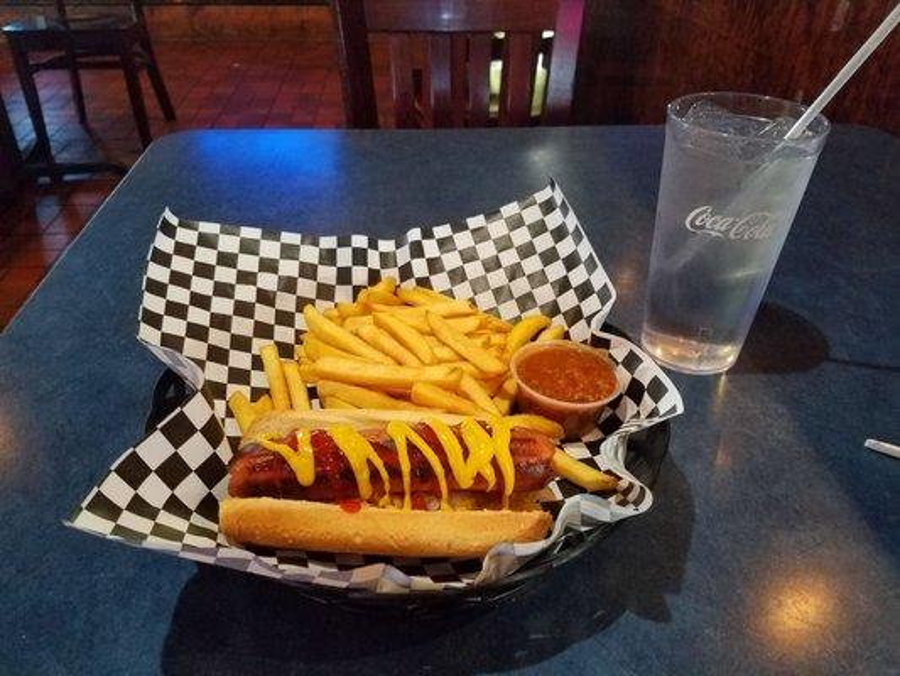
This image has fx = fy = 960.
> Please verify whether the lens is less than 70 centimetres from the clear plastic cup at 723,222. Yes or no?
yes
> Which of these two is further from the camera: the french fry at 384,374, the hot dog bun at 375,528? Tell me briefly.
The french fry, I'd say.
> What's the camera's distance to the checkered paper liner at 267,305 (cm)? Tell me briefly.
52.9 centimetres or so.
> Calculate the distance from the clear plastic cup at 723,222 to the french fry at 384,374. Give it in cm. Tell me briefly.
They're about 17.8 centimetres apart.
> Tell me how far into the scene the basket of fries at 384,408 sits, measured from the camera. Give it in cm. Tell me briefly.
The basket of fries at 384,408 sits about 47.2 centimetres away.
> Which one is deeper in the image, the spot at pixel 237,350 or the spot at pixel 389,223? Tell me briefly.
The spot at pixel 389,223 is the farther one.
> Estimate the distance between the camera and the spot at pixel 340,256. Give it in cm. Tell me briefly.
Looks like 55.1 centimetres.
> Estimate depth: the spot at pixel 821,298. Give it in cm. Tell me briefly.
Depth: 57.0 centimetres.
